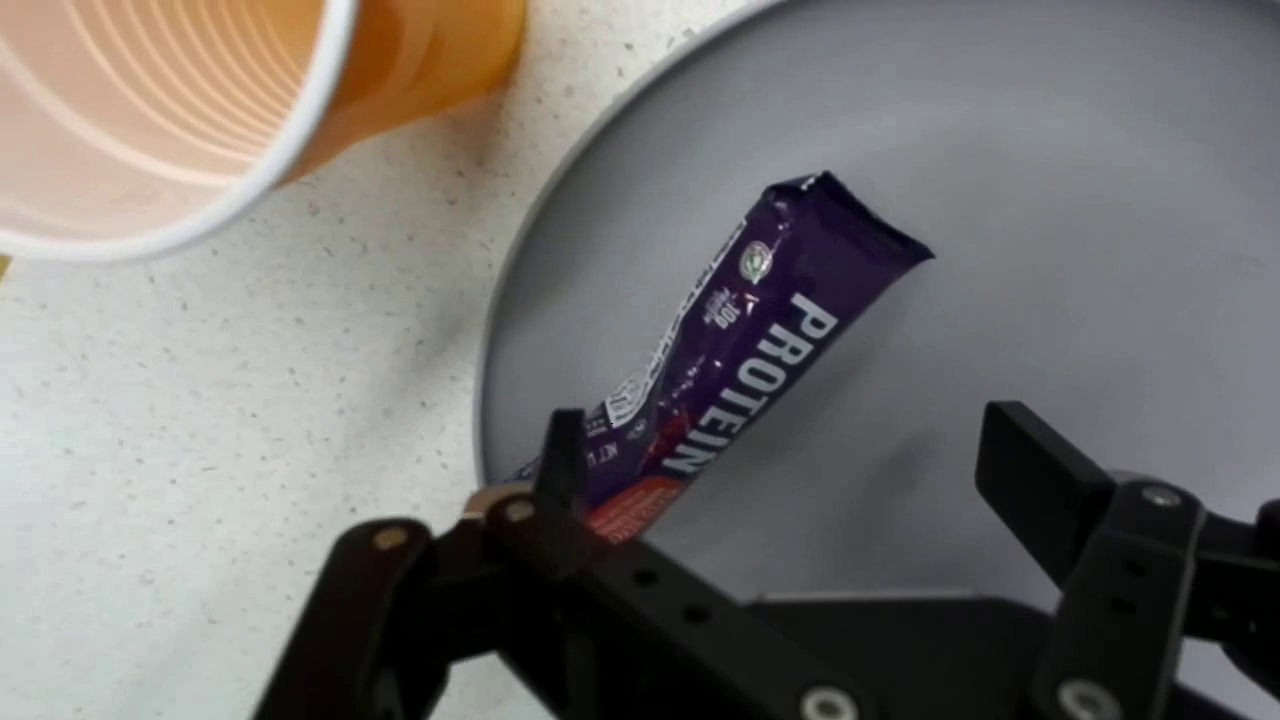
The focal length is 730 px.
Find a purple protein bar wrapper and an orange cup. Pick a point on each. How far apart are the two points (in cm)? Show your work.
Purple protein bar wrapper: at (811, 258), depth ≈ 17.2 cm
Orange cup: at (180, 101), depth ≈ 14.2 cm
Difference in the image plane ≈ 13.2 cm
Depth difference = 17.2 − 14.2 = 3.0 cm
Distance = √(difference in the image plane² + depth difference²) = √(13.2² + 3.0²) = 13.5 cm
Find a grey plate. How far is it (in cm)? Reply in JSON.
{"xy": [1046, 128], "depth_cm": 17.9}
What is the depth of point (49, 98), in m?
0.123
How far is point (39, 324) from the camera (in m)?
0.246
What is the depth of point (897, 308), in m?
0.199
